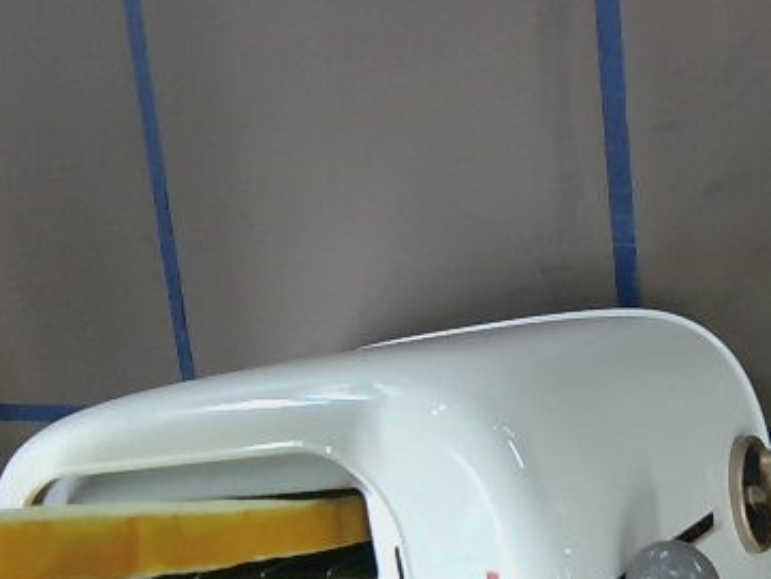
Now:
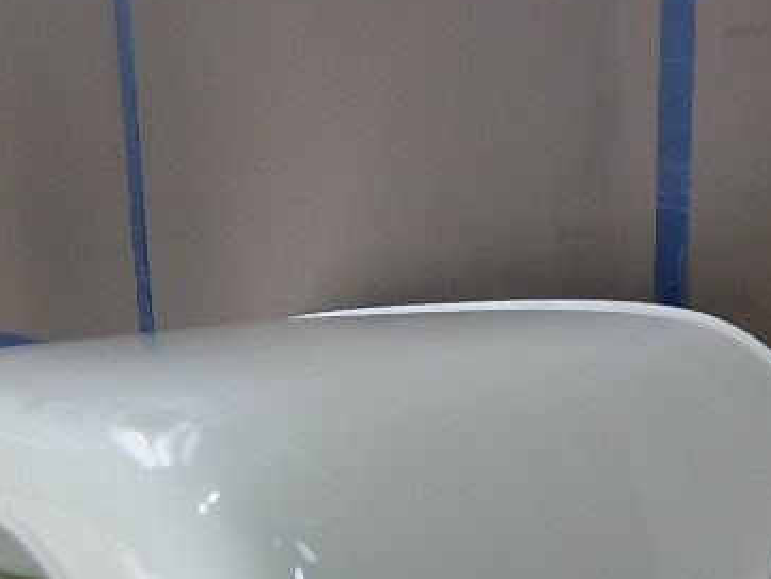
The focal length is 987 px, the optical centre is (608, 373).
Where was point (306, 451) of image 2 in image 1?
[503, 404]
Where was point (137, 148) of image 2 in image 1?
[171, 238]
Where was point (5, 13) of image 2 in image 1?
[26, 138]
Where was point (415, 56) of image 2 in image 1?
[417, 154]
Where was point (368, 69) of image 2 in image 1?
[379, 165]
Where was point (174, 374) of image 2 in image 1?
[412, 375]
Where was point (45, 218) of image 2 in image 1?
[79, 303]
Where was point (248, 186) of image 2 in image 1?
[280, 260]
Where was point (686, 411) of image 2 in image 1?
[671, 370]
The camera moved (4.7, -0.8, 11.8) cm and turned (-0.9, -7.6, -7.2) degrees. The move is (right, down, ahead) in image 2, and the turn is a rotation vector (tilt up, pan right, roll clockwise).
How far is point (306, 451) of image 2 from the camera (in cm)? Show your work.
Match in image 1: (503, 404)
Lens distortion: small
Without the rotation = (503, 404) rotated by (0.9, 7.6, 7.2) degrees = (632, 383)
Disparity in x = 632 − 306 = 326 px
Pixels from centre = 632 − 608 = 24 px
Depth = (focal length × move right − pixels from centre × move ahead) / disparity = (987 × 4.7 − 24 × 11.8) / 326 = (4638.9 − 283.2) / 326 = 4355.7 / 326 = 13.4 cm
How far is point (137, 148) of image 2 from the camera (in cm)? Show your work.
Match in image 1: (171, 238)
Lens distortion: small
Without the rotation = (171, 238) rotated by (0.9, 7.6, 7.2) degrees = (339, 185)
Disparity in x = 339 − 137 = 202 px
Pixels from centre = 339 − 608 = -269 px
Depth = (focal length × move right − pixels from centre × move ahead) / disparity = (987 × 4.7 − (-269) × 11.8) / 202 = (4638.9 − (-3174.2)) / 202 = 7813.1 / 202 = 38.7 cm
